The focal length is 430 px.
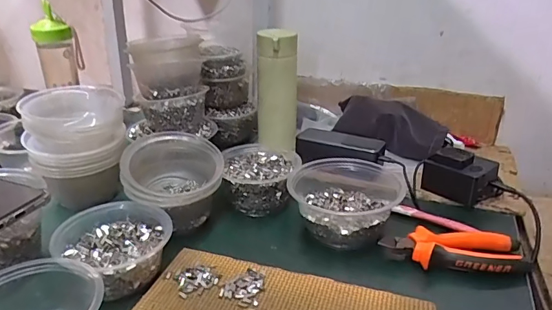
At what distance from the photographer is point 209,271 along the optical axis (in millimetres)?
442

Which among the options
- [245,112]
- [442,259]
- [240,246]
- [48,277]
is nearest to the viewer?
[48,277]

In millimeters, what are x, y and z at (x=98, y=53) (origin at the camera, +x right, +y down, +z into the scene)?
(-416, -239, 1013)

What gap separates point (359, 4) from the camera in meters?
0.608

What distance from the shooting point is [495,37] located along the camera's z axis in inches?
23.56

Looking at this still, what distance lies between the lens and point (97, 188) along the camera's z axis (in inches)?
23.03

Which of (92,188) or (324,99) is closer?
(92,188)

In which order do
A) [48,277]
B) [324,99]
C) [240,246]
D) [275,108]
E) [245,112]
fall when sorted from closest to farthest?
[48,277], [240,246], [275,108], [245,112], [324,99]

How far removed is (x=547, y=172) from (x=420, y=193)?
0.851 ft

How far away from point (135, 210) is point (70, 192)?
15.6 cm

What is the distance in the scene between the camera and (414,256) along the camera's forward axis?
465mm

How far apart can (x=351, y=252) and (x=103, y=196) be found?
34.0cm

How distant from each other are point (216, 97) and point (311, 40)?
0.274 m

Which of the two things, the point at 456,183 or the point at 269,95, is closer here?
the point at 456,183

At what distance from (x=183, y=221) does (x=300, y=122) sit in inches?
13.97

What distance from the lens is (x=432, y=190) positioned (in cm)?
59.1

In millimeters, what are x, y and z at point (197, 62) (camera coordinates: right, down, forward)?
(-118, -140, 650)

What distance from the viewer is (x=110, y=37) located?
880 mm

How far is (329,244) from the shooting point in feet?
1.638

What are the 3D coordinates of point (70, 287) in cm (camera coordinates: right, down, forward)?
(-18.2, 11.8, 38.2)

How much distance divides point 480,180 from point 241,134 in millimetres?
379

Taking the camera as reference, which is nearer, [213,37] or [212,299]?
[212,299]

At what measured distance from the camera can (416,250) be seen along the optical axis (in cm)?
46.3
